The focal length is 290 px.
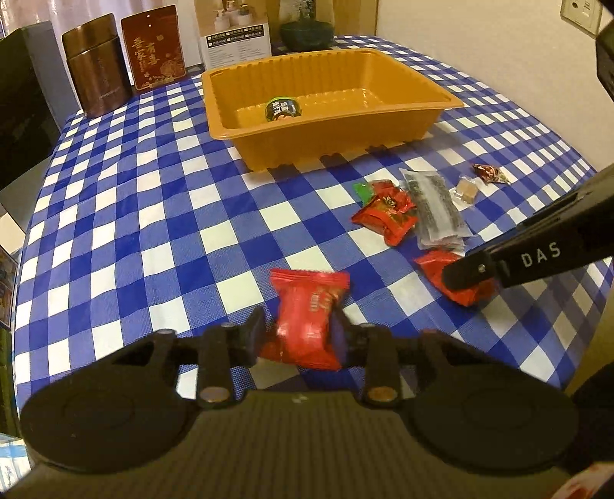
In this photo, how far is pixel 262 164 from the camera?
10.78 inches

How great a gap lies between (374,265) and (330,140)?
13.6 centimetres

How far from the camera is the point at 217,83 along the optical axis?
338mm

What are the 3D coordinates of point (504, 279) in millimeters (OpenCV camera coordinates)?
(92, 16, 103)

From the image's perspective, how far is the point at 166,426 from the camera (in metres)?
0.05

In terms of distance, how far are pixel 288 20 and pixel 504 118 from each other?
48.5 cm

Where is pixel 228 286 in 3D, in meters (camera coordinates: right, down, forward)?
(-0.051, 0.031, 0.201)

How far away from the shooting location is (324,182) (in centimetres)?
27.1

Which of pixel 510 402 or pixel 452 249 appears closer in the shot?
pixel 510 402

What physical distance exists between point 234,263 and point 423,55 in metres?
0.71

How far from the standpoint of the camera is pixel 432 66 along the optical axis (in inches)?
20.46

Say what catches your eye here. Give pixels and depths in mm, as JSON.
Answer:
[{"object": "blue checkered tablecloth", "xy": [154, 215], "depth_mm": 245}, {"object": "red snack packet", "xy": [309, 321], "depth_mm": 145}]

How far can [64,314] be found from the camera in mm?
177

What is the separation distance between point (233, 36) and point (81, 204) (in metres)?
0.40

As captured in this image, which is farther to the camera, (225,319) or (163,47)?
(163,47)

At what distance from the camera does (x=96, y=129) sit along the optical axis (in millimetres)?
377

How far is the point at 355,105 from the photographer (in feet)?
1.22

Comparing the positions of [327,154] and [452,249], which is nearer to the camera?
[452,249]
